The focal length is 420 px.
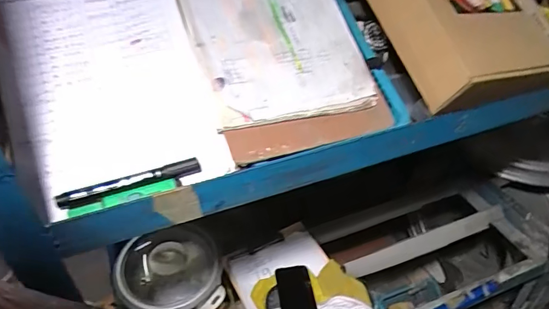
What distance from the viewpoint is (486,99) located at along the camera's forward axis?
539mm

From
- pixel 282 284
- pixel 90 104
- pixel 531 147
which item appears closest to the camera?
pixel 90 104

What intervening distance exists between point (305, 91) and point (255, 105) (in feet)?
0.23

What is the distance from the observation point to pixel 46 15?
0.51 metres

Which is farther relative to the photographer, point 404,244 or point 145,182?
point 404,244

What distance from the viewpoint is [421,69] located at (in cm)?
54.3

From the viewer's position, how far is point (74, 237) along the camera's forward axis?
16.51 inches

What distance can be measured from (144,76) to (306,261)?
0.67 metres

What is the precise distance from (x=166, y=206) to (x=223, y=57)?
7.62 inches

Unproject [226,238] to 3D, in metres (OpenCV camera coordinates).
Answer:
(-0.134, 0.236, 1.189)

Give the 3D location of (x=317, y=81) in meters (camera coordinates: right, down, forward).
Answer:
(0.054, -0.092, 0.537)

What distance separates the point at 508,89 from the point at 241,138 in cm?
34.5

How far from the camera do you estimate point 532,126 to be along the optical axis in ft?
4.01

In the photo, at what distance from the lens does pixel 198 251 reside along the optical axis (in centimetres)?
92.5

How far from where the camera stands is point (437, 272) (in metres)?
1.69

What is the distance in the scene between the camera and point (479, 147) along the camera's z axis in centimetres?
129.0

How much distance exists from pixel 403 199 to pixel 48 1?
3.276 feet

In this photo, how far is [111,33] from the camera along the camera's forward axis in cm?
51.2

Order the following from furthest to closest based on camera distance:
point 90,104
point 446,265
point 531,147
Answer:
point 446,265, point 531,147, point 90,104

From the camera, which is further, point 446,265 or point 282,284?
point 446,265

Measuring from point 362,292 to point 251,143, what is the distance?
0.68 m

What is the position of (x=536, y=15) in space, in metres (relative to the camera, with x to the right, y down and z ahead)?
(0.358, -0.190, 0.576)

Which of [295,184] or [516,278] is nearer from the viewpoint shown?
[295,184]
